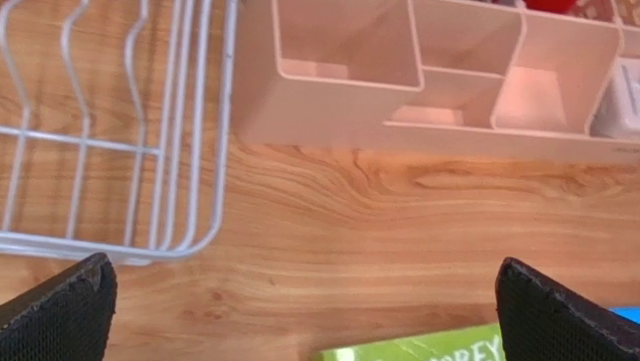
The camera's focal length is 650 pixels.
**Which is the closer of the two, pixel (291,44) or pixel (39,360)?**
pixel (39,360)

**In this picture, how far from the camera is pixel (420,21)? (in millimeters) Just the number.**
400

**Say which is nearer to the lens: pixel (21,346) or pixel (144,152).**
pixel (21,346)

**Could you estimate how far pixel (325,189) is from the camera? (in millimeters) Just the number.**
415

**Looking at this photo, what's the depth of pixel (575,10)? (in millimeters) Just the number.**
468

